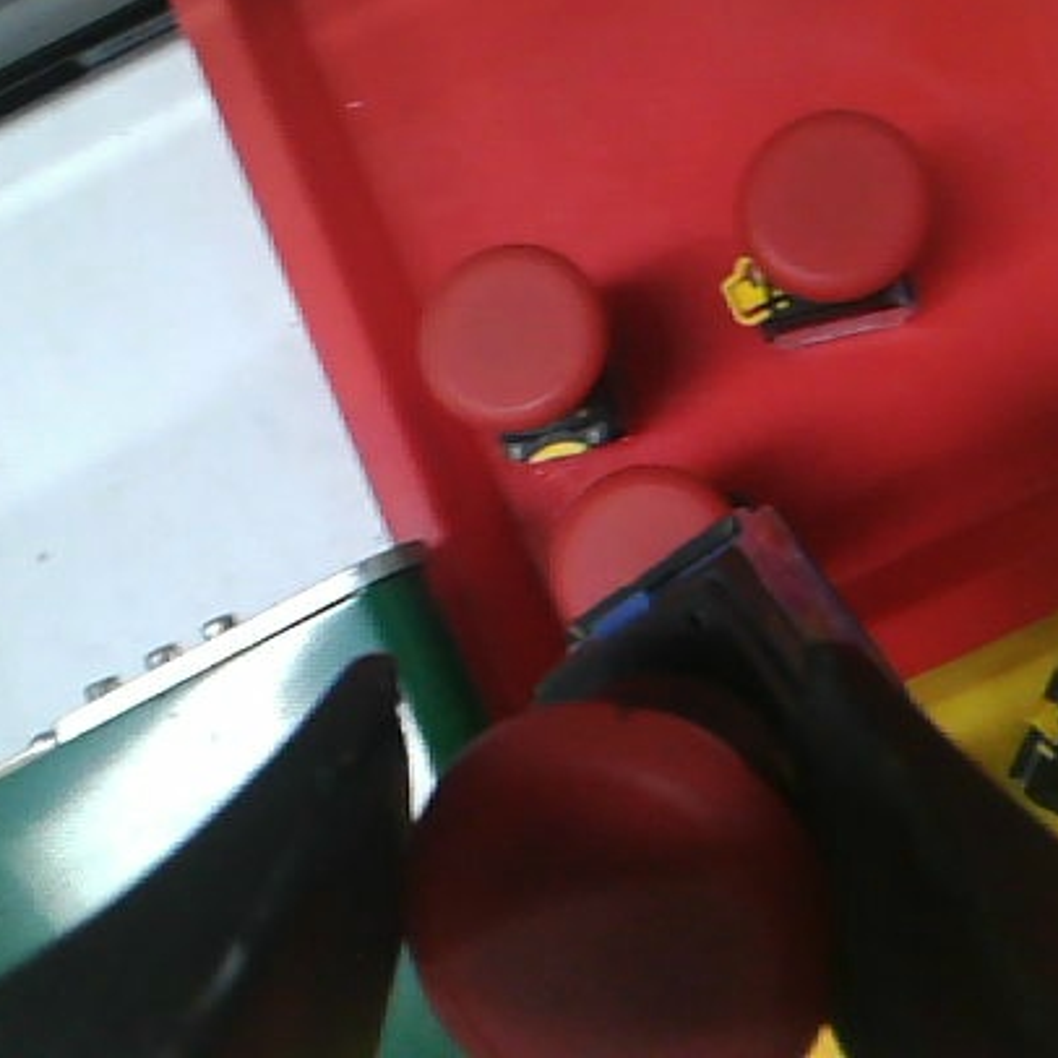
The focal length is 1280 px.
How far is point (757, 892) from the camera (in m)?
0.09
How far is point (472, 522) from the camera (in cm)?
31.1
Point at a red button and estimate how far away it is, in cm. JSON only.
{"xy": [835, 196], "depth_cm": 25.4}
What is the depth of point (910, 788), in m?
0.09
